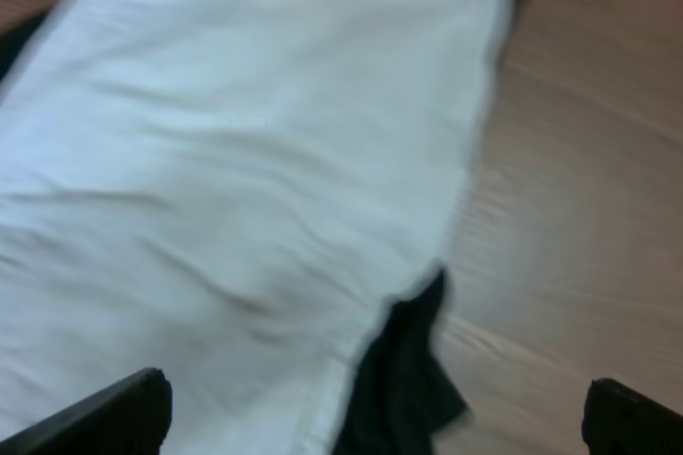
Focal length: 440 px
I'm the arm. In my wrist camera, how far is the black garment at <407, 403> above or below where I'm pointing? (in centimeters) Round it. Count up as positive.
-18
Looking down the gripper's axis, how far ahead of the tips is the black garment at <407, 403>? (in centimeters) Round it.
16
The black garment at <407, 403>, left of the hand or right of it?
right
Lateral shift needed to align the end effector with the fabric at <210, 196>? (in centimeters) Round it. Use signs: + is right.
-11
